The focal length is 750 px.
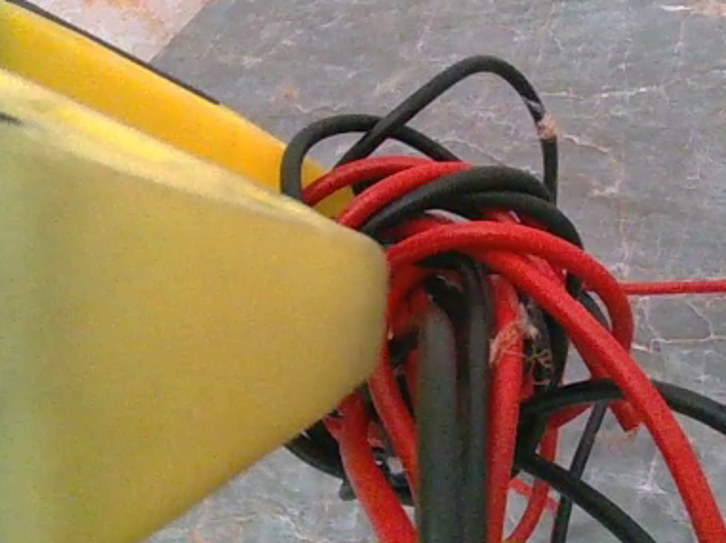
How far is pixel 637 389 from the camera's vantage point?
0.085 metres

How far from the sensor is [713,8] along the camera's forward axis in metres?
0.305

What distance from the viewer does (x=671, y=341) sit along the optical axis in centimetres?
23.3

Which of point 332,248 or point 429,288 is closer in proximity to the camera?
point 332,248

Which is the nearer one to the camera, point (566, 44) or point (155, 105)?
point (155, 105)

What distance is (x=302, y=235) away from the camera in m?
0.065

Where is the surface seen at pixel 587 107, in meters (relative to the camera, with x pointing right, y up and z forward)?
(0.096, 0.070, 0.311)

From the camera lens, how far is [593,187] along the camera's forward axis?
28.6cm

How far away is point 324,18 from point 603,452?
13.44 inches

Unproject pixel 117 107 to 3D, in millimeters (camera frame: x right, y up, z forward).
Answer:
(-37, 25, 120)

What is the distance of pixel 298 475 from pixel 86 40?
0.199m

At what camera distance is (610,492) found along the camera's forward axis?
0.710ft

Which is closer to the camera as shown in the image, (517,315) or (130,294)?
(130,294)

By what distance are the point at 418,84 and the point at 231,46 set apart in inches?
7.18

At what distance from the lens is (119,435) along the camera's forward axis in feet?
0.173

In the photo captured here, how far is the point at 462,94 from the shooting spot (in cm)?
36.1

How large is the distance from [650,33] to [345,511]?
0.237m

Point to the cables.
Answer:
(484, 260)
